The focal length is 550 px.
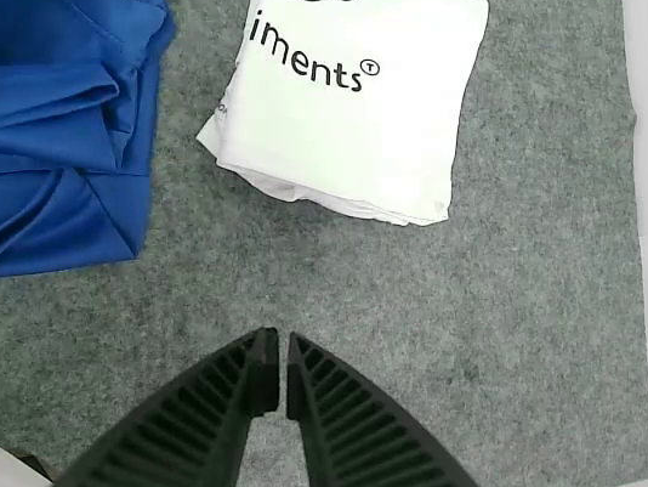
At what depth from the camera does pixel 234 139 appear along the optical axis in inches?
10.64

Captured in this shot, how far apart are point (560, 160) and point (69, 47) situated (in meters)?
0.35

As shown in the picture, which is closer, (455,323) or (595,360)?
(455,323)

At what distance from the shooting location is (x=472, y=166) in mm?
381

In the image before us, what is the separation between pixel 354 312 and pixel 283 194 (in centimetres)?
8.5

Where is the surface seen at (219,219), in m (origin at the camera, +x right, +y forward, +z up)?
(-0.055, 0.288, 0.013)

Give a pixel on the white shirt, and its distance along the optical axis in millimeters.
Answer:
[353, 97], 309 millimeters

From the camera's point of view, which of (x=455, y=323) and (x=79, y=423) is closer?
(x=79, y=423)

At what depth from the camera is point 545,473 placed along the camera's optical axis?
0.39 m

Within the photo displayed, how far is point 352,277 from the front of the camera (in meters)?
0.33

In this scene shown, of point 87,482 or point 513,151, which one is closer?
point 87,482

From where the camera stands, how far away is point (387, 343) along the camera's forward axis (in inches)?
13.15

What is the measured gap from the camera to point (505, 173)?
396 millimetres

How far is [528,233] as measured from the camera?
0.40 meters

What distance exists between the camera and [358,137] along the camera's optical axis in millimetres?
305

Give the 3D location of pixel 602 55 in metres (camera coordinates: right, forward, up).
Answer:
(0.231, 0.464, 0.156)

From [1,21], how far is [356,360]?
9.57 inches

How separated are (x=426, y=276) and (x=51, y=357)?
220 millimetres
